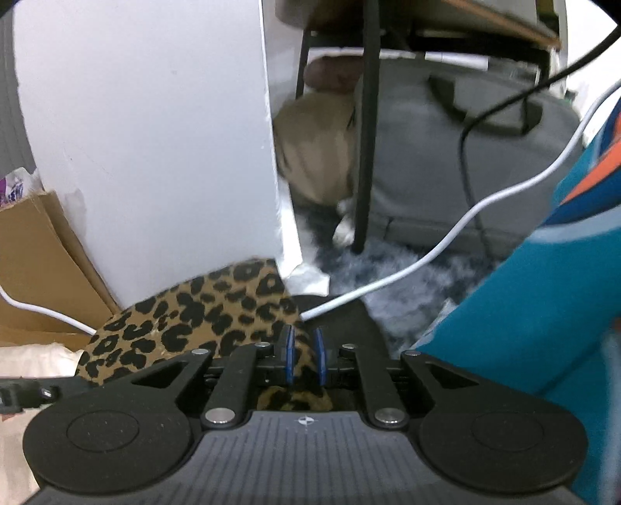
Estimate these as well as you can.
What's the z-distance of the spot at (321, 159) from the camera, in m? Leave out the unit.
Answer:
0.485
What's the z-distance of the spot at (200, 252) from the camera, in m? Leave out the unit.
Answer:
0.246
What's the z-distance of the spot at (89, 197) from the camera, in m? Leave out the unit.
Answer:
0.191
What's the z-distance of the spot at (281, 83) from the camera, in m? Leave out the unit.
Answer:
0.754
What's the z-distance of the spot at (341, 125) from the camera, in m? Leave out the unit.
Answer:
0.458
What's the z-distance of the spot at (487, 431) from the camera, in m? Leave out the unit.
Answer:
0.046
